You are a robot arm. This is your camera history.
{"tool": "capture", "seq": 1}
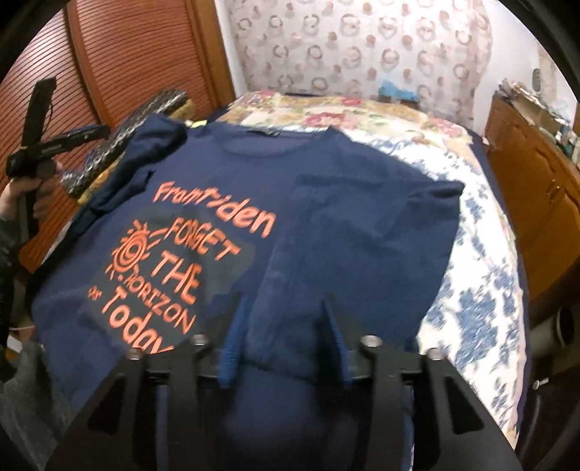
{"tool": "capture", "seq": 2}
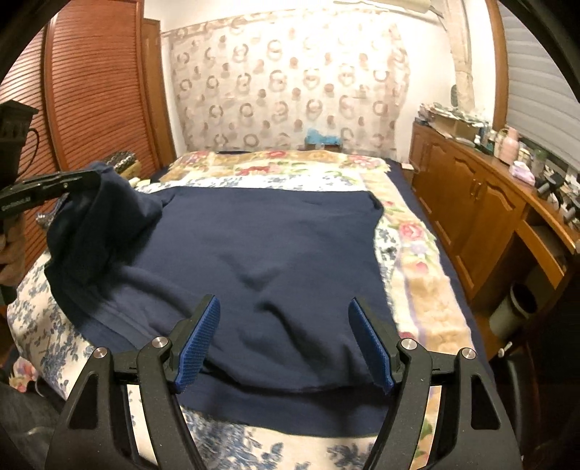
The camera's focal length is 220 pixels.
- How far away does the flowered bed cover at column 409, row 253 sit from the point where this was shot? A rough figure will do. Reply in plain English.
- The depth of the flowered bed cover at column 409, row 253 is 0.61 meters.
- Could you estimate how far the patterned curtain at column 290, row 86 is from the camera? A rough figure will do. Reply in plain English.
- Relative to the camera, the patterned curtain at column 290, row 86 sits at a depth of 1.65 meters.
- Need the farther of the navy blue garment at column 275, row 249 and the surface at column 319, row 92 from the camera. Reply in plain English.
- Of the two, the navy blue garment at column 275, row 249 and the surface at column 319, row 92, the farther is the surface at column 319, row 92.
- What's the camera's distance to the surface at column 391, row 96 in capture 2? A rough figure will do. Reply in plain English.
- From the lens, the surface at column 391, row 96 in capture 2 is about 1.50 meters away.
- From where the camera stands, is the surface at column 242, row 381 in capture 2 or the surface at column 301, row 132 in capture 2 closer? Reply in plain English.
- Comparing how far the surface at column 242, row 381 in capture 2 and the surface at column 301, row 132 in capture 2 are from the camera, the nearer is the surface at column 242, row 381 in capture 2.
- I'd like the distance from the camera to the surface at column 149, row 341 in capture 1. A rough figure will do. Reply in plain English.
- By my estimate, the surface at column 149, row 341 in capture 1 is 0.14 meters from the camera.
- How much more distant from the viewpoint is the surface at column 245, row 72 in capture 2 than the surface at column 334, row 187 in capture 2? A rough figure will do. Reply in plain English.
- Relative to the surface at column 334, row 187 in capture 2, the surface at column 245, row 72 in capture 2 is further back by 1.21 meters.
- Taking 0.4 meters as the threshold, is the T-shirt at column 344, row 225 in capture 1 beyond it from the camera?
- No.
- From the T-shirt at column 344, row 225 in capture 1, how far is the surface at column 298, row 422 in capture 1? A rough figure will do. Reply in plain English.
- Measured in 3D, the distance from the T-shirt at column 344, row 225 in capture 1 to the surface at column 298, row 422 in capture 1 is 0.16 meters.
